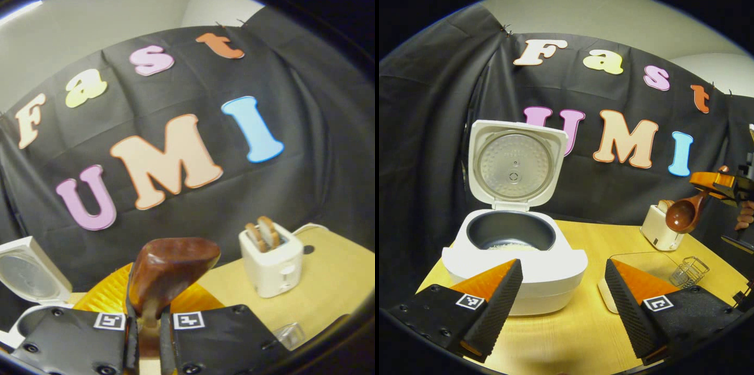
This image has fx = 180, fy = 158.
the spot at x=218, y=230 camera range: 26.1 inches.
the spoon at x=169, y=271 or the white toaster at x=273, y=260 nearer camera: The spoon.
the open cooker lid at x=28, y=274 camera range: 9.0 inches.
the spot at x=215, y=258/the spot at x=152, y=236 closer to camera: The spot at x=215, y=258.
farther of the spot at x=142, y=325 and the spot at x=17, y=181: The spot at x=17, y=181.
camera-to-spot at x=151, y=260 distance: 2.4 inches.
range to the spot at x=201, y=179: 25.7 inches.
